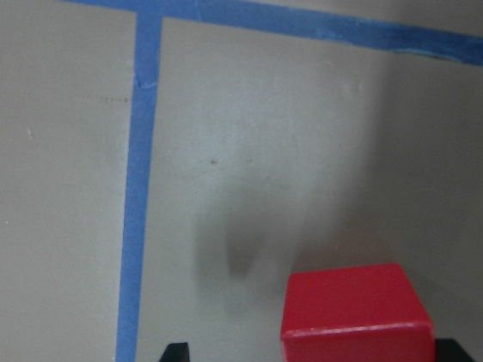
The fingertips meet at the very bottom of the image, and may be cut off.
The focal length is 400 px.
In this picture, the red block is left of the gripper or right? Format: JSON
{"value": "right"}
